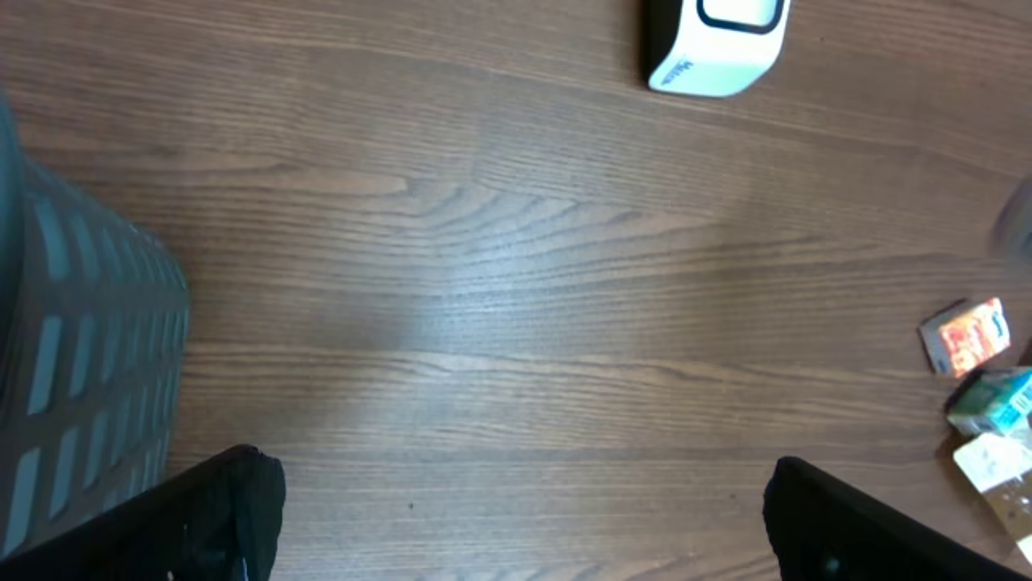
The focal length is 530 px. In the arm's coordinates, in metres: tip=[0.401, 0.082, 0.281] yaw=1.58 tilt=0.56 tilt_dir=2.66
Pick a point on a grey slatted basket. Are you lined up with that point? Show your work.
Grey slatted basket: pixel (94, 296)
Going straight down, the gripper lands at: (398, 348)
Error right in the picture ≈ -0.114 m
Error up in the picture ≈ 0.033 m
Picture right, in the arm's axes = (cos(yaw), sin(yaw)) = (cos(1.58), sin(1.58)) = (-0.009, 1.000)
Picture up, in the arm's axes = (-sin(yaw), cos(yaw)) = (-1.000, -0.009)
Move = error right × picture right + error up × picture up = -0.114 × (-0.009, 1.000) + 0.033 × (-1.000, -0.009) = (-0.032, -0.114) m
New position = tip + move = (0.401, 0.082) + (-0.032, -0.114) = (0.369, -0.032) m
Distance to move = √((-0.032)² + (-0.114)²) = 0.118 m
Lined up (within 0.02 m)? 0.118 ≥ 0.02, so no
